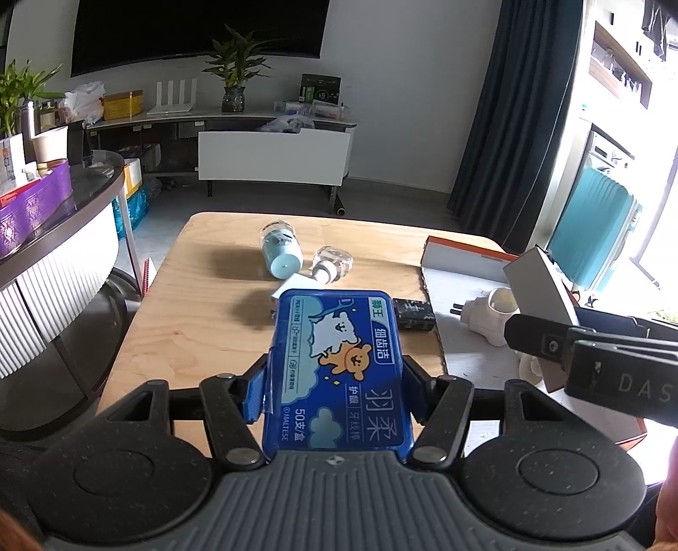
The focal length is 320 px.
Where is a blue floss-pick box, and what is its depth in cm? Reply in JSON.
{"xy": [339, 365], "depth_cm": 12.7}
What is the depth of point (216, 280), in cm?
35.7
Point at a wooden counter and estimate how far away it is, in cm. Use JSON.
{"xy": [178, 339], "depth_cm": 27.7}
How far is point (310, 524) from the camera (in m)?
0.04
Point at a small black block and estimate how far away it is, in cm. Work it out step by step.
Location: (413, 314)
Edges: (412, 330), (414, 300)
Apparent span = sqrt((414 - 412)**2 + (330 - 300)**2) = 30 px
Actual span ~ 3.4 cm
Depth = focal length * actual span / apparent span = 320 * 3.4 / 30 = 36.3 cm
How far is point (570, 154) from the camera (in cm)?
123.5
